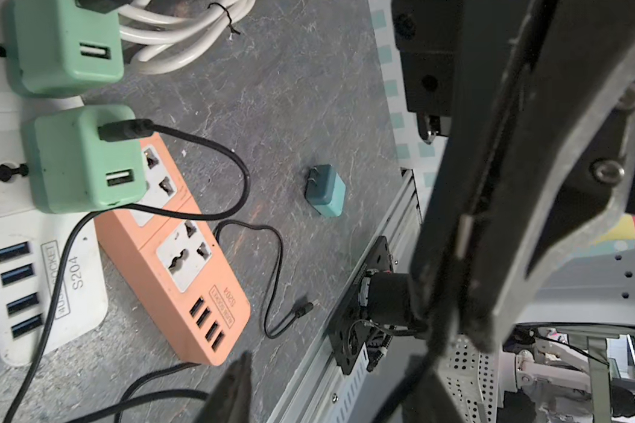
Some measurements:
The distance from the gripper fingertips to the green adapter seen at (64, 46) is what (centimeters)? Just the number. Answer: 14.8
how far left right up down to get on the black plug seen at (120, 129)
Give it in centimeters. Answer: left: 8.1 / up: 2.6
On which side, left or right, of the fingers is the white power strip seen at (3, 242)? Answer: left
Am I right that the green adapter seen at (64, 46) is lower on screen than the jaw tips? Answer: no
